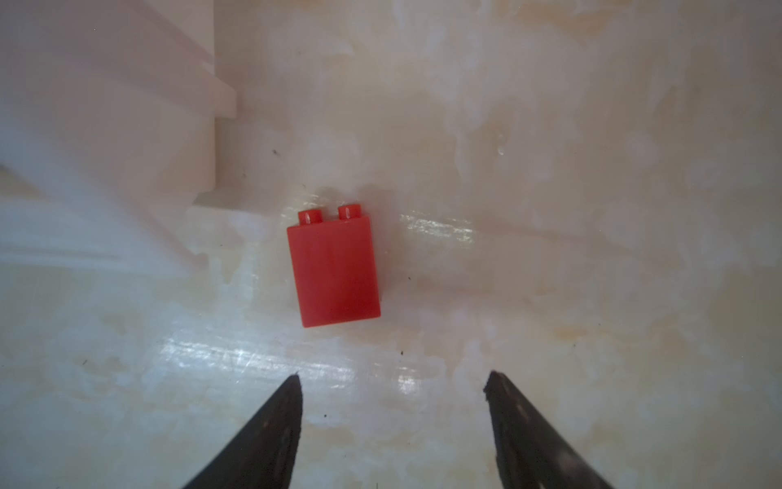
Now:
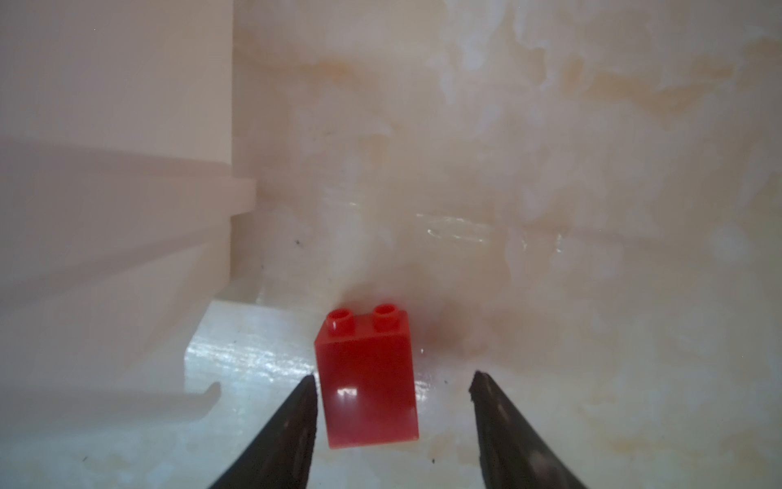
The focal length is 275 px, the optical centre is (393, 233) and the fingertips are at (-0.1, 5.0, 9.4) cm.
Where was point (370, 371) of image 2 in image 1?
[337, 254]
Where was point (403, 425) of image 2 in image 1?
[367, 304]
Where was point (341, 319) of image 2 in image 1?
[312, 213]
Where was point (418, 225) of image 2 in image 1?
[378, 134]
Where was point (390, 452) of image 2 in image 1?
[363, 345]
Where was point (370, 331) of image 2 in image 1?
[337, 219]
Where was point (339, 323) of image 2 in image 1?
[311, 215]
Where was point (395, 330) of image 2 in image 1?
[358, 217]
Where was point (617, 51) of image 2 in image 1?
out of view
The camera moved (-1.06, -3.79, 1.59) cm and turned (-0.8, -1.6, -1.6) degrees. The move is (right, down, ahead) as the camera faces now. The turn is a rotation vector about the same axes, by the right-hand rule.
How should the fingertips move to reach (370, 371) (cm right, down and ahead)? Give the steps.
In image 1: (337, 254)
Lens distortion: small
Without the rotation = (337, 254) rotated by (0.8, 1.6, 1.6) degrees = (344, 249)
Disparity in y = 249 - 371 = -122 px
Pixels from centre = 249 - 233 = 16 px
Depth = (focal length * move down - pixels from centre * move ahead) / disparity = (275 * (-3.79) - 16 * 1.59) / (-122) = (-1042.25 - 25.44) / (-122) = -1067.69 / (-122) = 8.8 cm
Right of the camera ≈ -0.7 cm
Down from the camera ≈ 4.1 cm
Offset = (right, down, depth) - fingertips = (-0.7, 4.1, 8.8) - (-0.1, 5.0, 9.4) = (-0.6, -0.9, -0.6) cm
Is that point where the fingertips would close? maybe
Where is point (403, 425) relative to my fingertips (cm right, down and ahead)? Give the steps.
In image 1: (367, 304)
Lens distortion: small
Without the rotation = (367, 304) rotated by (0.8, 1.6, 1.6) degrees = (373, 299)
Disparity in y = 299 - 425 = -126 px
Pixels from centre = 299 - 233 = 66 px
Depth = (focal length * move down - pixels from centre * move ahead) / disparity = (275 * (-3.79) - 66 * 1.59) / (-126) = (-1042.25 - 104.94) / (-126) = -1147.19 / (-126) = 9.1 cm
Right of the camera ≈ 0.3 cm
Down from the camera ≈ 5.9 cm
Offset = (right, down, depth) - fingertips = (0.3, 5.9, 9.1) - (-0.1, 5.0, 9.4) = (0.4, 0.9, -0.3) cm
Is that point where the fingertips would close? yes
